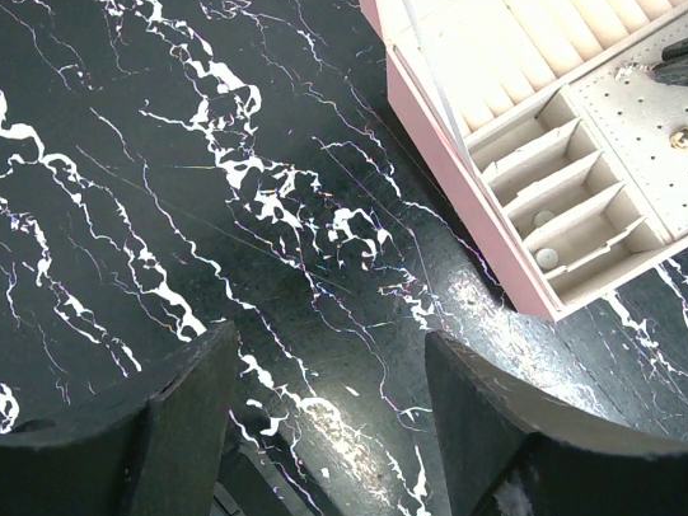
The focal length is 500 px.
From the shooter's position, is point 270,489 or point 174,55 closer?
point 270,489

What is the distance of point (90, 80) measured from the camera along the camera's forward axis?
1.215ft

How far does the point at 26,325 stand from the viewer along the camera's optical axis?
0.36 m

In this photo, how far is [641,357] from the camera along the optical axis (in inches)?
12.66

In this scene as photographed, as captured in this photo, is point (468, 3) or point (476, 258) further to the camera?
point (476, 258)

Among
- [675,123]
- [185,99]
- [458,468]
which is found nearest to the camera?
[458,468]

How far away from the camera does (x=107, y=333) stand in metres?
0.36

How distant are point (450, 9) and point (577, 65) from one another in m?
0.07

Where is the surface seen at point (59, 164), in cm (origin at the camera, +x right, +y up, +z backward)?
(-21.4, 7.0, -36.9)

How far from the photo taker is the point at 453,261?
1.106 feet

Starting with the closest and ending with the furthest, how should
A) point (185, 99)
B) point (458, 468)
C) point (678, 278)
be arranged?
point (458, 468), point (678, 278), point (185, 99)

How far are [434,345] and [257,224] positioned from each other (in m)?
0.23

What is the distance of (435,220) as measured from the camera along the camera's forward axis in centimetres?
34.0

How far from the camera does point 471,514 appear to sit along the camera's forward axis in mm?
99

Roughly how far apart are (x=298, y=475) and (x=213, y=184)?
0.702 feet

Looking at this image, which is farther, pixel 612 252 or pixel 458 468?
pixel 612 252

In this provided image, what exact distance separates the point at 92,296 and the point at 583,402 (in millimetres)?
351

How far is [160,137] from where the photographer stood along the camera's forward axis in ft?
1.19

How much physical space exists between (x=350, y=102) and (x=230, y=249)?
13.4 cm

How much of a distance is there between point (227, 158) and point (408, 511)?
0.907ft

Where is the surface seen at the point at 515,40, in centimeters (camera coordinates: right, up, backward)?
(9.4, 11.9, -27.5)

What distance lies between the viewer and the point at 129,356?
1.163 feet

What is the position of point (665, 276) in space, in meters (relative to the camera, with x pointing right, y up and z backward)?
(0.210, -0.012, -0.323)
